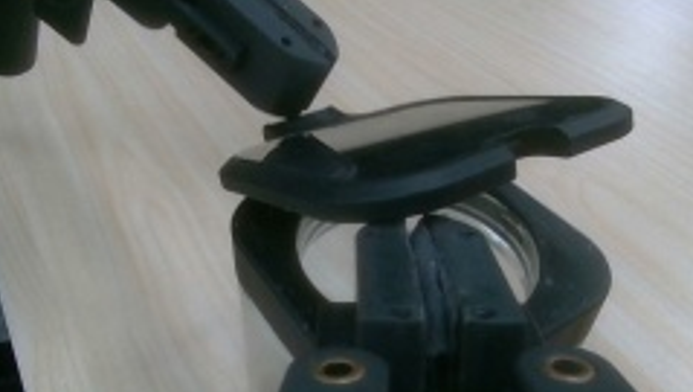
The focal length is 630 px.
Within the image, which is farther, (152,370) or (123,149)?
(123,149)

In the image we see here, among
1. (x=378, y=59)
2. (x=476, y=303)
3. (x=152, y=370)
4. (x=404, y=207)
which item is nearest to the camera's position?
(x=476, y=303)

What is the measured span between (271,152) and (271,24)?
3.3 cm

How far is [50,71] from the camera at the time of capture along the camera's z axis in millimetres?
365

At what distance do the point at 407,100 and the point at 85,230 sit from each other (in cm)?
18.9

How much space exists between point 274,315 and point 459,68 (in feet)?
1.018

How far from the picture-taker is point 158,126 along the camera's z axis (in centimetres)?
32.8

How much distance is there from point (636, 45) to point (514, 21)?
0.283 ft

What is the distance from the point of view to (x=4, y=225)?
265 millimetres

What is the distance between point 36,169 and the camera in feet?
0.967

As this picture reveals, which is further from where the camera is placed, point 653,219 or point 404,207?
point 653,219

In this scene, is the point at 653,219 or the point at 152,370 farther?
the point at 653,219

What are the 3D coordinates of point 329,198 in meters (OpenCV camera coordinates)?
(-0.003, 0.001, 0.128)

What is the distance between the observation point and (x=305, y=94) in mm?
169

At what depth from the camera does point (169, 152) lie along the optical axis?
0.311 meters

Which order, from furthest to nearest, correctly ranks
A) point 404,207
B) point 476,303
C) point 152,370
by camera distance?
point 152,370, point 404,207, point 476,303

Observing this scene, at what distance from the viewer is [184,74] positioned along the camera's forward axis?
0.371 metres

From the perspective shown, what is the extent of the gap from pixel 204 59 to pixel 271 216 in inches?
1.93

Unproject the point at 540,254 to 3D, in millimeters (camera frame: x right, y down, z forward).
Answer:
(42, 13, 135)

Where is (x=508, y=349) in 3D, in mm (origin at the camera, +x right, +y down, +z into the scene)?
(19, 18, 74)

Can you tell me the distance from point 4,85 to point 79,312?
0.590 feet

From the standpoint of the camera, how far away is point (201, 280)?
248 mm

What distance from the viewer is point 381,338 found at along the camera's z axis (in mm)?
76
